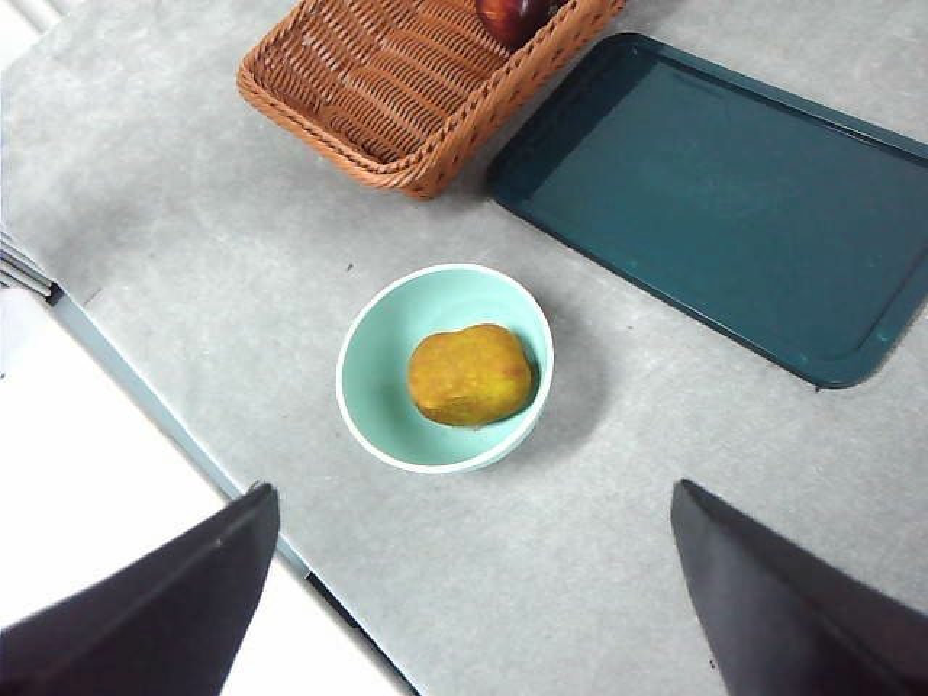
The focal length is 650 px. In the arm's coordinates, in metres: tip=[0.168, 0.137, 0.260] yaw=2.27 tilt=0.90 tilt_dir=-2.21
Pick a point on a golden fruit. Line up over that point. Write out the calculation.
Golden fruit: pixel (470, 374)
Where the gripper would land: (604, 627)
Gap right in the image ~ -0.054 m
Gap up in the image ~ 0.120 m
Image right, in the arm's axes = (cos(yaw), sin(yaw)) = (cos(2.27), sin(2.27)) = (-0.644, 0.765)
Image up, in the arm's axes = (-sin(yaw), cos(yaw)) = (-0.765, -0.644)
Move = gap right * image right + gap up * image up = -0.054 * (-0.644, 0.765) + 0.120 * (-0.765, -0.644) = (-0.057, -0.119) m
New position = tip + move = (0.168, 0.137) + (-0.057, -0.119) = (0.111, 0.018) m
Distance to move = sqrt((-0.057)**2 + (-0.119)**2) = 0.132 m
Lined up before moving (within 0.02 m)? 0.132 >= 0.02, so no
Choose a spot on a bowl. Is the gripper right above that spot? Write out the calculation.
Bowl: pixel (363, 421)
Where the gripper would land: (604, 627)
Gap right in the image ~ -0.117 m
Gap up in the image ~ 0.101 m
Image right, in the arm's axes = (cos(yaw), sin(yaw)) = (cos(2.27), sin(2.27)) = (-0.644, 0.765)
Image up, in the arm's axes = (-sin(yaw), cos(yaw)) = (-0.765, -0.644)
Move = gap right * image right + gap up * image up = -0.117 * (-0.644, 0.765) + 0.101 * (-0.765, -0.644) = (-0.002, -0.155) m
New position = tip + move = (0.168, 0.137) + (-0.002, -0.155) = (0.166, -0.018) m
Distance to move = sqrt((-0.002)**2 + (-0.155)**2) = 0.155 m
Lined up (within 0.02 m)? 0.155 >= 0.02, so no
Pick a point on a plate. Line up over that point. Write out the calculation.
Plate: pixel (709, 205)
Where the gripper would land: (604, 627)
Gap right in the image ~ 0.087 m
Gap up in the image ~ 0.237 m
Image right, in the arm's axes = (cos(yaw), sin(yaw)) = (cos(2.27), sin(2.27)) = (-0.644, 0.765)
Image up, in the arm's axes = (-sin(yaw), cos(yaw)) = (-0.765, -0.644)
Move = gap right * image right + gap up * image up = 0.087 * (-0.644, 0.765) + 0.237 * (-0.765, -0.644) = (-0.237, -0.086) m
New position = tip + move = (0.168, 0.137) + (-0.237, -0.086) = (-0.069, 0.051) m
Distance to move = sqrt((-0.237)**2 + (-0.086)**2) = 0.252 m
Lined up before moving (within 0.02 m)? 0.252 >= 0.02, so no
